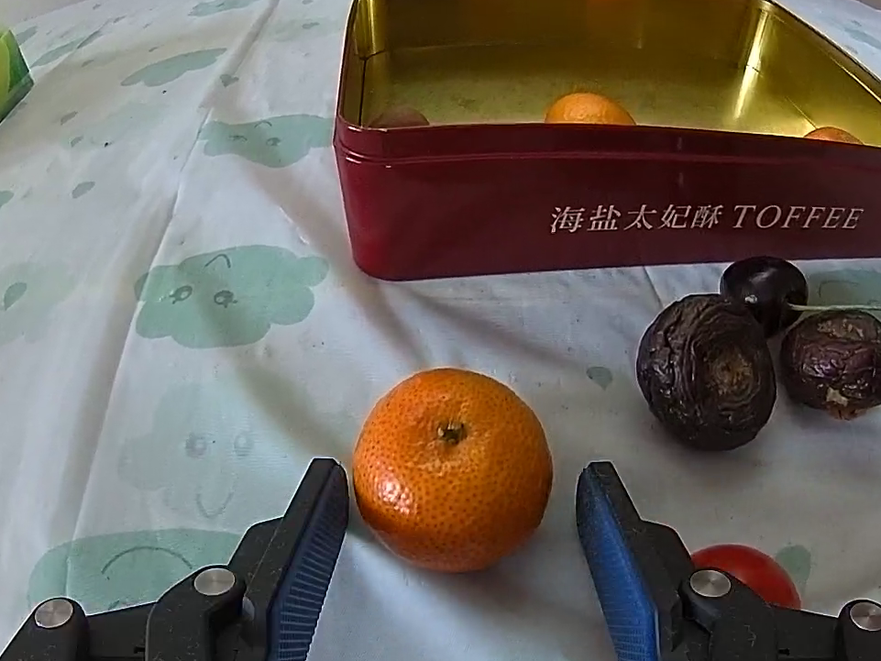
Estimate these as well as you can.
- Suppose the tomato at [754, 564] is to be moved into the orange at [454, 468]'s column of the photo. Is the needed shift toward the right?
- No
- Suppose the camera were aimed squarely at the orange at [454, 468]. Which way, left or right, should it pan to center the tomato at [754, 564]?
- Right
